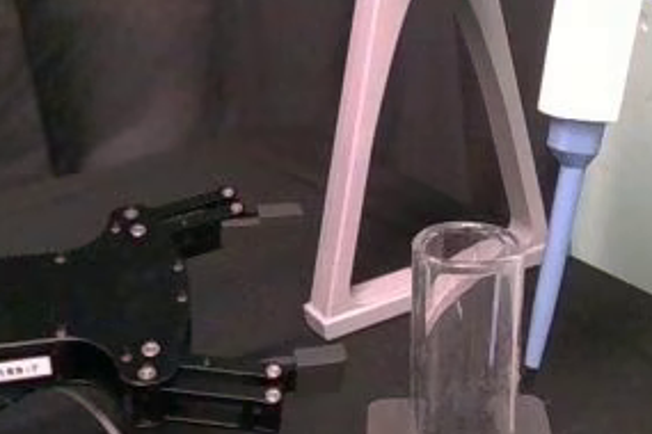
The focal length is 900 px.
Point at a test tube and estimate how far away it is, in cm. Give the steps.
Location: (467, 263)
Opposite edges: (415, 415), (513, 415)
Size in pixels = 513 - 415 = 98 px
Physical size ~ 1.5 cm
Distance = focal length * physical size / size in pixels = 900 * 1.5 / 98 = 13.8 cm
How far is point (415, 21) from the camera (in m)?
0.859
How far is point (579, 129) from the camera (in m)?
0.317
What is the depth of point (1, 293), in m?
0.317
